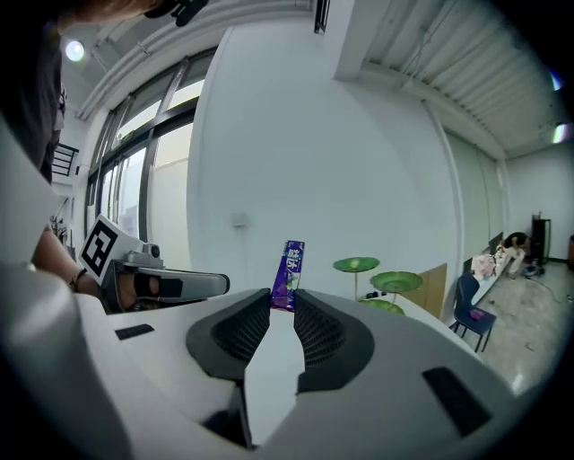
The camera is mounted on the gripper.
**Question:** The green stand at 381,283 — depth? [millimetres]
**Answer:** 437 millimetres

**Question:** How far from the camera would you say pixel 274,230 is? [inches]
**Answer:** 31.8 inches

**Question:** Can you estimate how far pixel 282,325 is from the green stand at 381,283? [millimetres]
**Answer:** 452 millimetres

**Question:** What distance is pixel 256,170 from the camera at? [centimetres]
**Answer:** 81.6 centimetres

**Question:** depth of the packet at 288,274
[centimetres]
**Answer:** 12.0 centimetres

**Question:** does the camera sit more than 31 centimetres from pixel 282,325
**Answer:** yes

